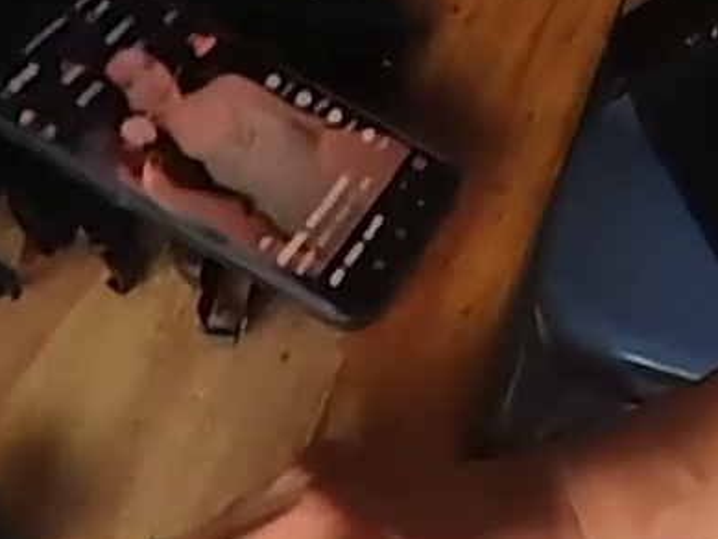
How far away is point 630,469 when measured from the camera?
1.121ft

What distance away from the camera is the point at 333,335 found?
38.9 cm

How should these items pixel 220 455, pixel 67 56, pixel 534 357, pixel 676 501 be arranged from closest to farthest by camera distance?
1. pixel 676 501
2. pixel 220 455
3. pixel 67 56
4. pixel 534 357

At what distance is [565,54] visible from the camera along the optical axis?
0.494 m

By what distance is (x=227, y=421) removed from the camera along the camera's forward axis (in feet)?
1.243

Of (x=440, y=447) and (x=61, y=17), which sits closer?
(x=440, y=447)

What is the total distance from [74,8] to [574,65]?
0.686ft

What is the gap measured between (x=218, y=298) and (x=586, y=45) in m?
0.209

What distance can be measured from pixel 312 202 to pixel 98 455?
10.8cm

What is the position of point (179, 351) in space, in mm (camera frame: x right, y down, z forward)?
(-58, 27, 391)

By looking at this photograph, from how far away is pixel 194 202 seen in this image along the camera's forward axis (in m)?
0.395

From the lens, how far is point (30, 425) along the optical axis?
374 mm

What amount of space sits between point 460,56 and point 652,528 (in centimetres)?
22.9

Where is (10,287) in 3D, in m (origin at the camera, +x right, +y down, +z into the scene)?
(-0.117, 0.005, 0.404)

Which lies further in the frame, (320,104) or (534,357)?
(534,357)

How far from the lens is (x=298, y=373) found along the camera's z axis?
38.6 centimetres

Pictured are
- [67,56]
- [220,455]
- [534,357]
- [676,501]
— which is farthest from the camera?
[534,357]

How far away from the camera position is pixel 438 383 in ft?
1.252

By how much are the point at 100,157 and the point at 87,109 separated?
0.71 inches

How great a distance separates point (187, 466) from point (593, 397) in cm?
37.0

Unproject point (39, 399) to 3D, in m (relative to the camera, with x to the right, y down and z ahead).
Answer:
(-0.100, 0.041, 0.381)

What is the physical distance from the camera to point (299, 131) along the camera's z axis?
16.44 inches

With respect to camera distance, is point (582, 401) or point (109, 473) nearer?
point (109, 473)
